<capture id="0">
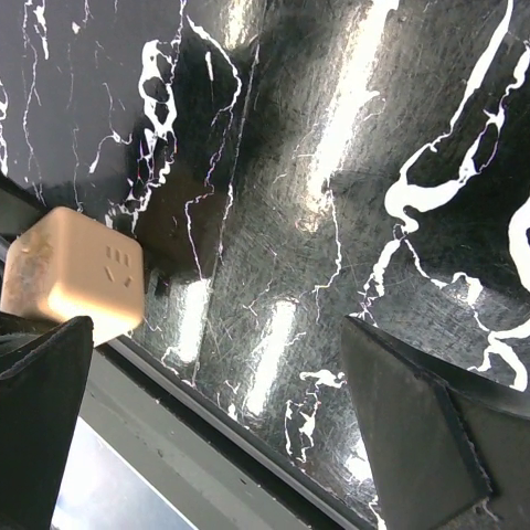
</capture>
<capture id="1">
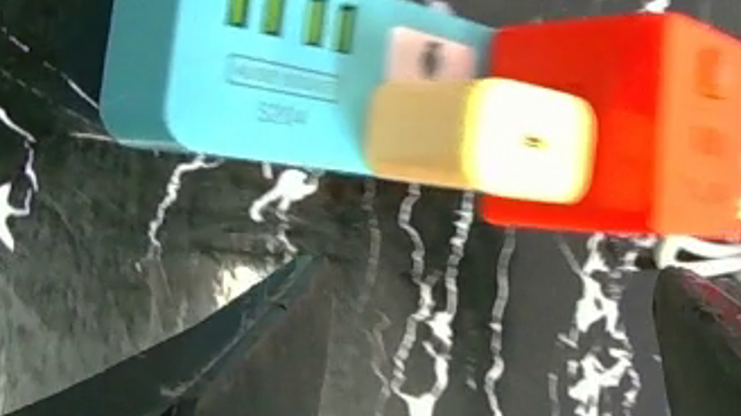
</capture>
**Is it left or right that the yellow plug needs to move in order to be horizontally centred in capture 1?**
left

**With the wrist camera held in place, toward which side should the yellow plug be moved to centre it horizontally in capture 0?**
right

